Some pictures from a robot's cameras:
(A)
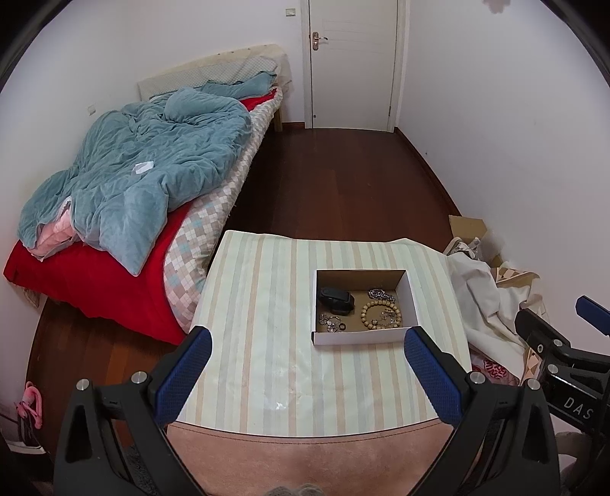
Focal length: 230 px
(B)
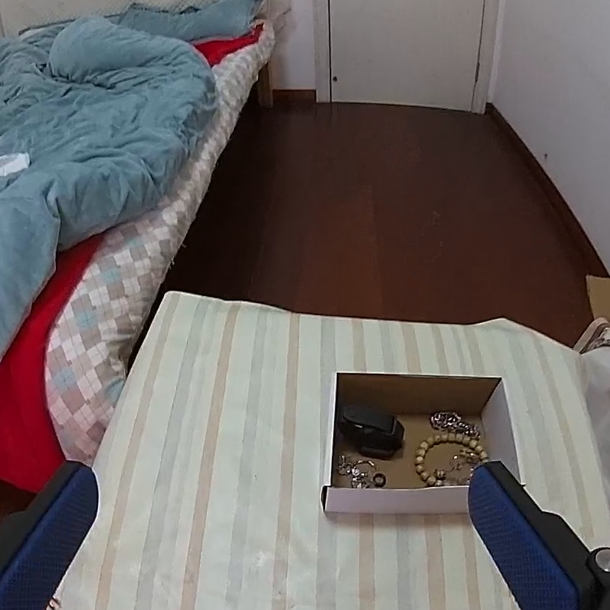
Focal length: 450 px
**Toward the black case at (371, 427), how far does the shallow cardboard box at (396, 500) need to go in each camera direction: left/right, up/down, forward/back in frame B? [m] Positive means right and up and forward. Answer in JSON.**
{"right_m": -0.016, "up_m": 0.060, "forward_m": 0.046}

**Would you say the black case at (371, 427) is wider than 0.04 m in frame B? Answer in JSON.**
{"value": true}

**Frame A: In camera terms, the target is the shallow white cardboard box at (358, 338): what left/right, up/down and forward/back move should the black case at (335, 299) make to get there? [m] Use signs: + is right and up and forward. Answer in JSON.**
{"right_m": 0.036, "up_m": -0.063, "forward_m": -0.038}

